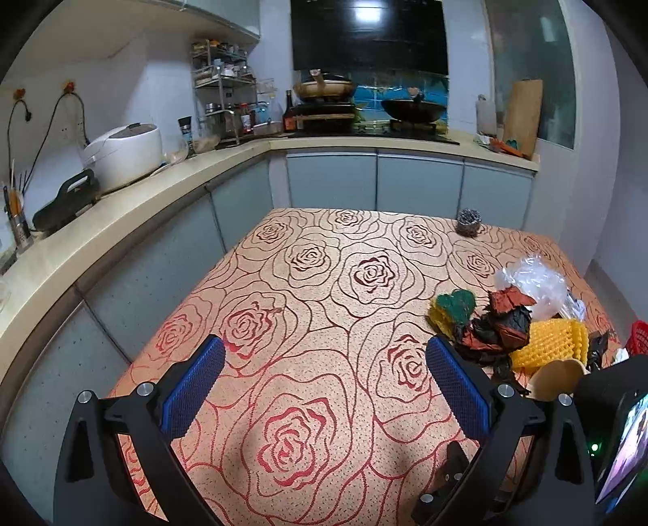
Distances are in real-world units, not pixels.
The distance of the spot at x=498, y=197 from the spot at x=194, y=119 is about 56.5 inches.
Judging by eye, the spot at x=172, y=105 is 29.6 inches from the camera.
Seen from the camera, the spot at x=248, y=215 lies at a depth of 33.0 inches.
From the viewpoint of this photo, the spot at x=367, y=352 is 8.9 inches away.
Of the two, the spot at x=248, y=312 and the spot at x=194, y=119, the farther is the spot at x=194, y=119.
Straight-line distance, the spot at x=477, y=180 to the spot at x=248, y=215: 36.2 inches.
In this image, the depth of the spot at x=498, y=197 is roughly 33.8 inches.
